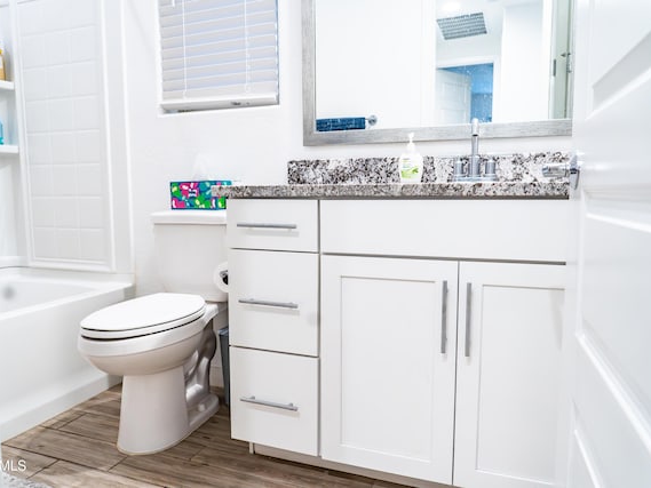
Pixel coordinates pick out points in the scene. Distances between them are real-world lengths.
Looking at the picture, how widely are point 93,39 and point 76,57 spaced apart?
0.44 ft

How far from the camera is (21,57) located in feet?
7.61

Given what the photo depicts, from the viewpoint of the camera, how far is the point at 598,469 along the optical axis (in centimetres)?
61

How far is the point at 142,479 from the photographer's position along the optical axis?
4.66 feet

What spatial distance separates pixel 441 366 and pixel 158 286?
1.50 m

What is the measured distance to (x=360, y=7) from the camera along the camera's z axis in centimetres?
178

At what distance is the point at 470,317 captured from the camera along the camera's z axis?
1.22 m

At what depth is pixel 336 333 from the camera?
135 centimetres

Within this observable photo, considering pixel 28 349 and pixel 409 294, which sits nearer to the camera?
pixel 409 294

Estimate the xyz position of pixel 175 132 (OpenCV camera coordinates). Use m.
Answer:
(-0.70, -0.52, 2.11)

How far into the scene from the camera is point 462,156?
1.68 m

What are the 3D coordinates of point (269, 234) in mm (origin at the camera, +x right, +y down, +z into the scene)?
(-173, -28, 1397)

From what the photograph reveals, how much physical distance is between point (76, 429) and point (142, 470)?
44cm

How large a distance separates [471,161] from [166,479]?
1455 millimetres

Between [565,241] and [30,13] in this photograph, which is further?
[30,13]

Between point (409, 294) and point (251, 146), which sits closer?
point (409, 294)

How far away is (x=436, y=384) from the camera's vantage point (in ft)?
4.12

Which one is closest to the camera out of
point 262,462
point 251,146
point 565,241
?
point 565,241

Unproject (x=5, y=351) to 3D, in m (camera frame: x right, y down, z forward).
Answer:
(-1.18, 0.39, 1.64)

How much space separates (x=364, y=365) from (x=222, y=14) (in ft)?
5.36

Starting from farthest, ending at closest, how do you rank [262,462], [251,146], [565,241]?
[251,146] → [262,462] → [565,241]

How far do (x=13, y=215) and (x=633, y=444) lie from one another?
286 centimetres

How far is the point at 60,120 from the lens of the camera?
2279 millimetres
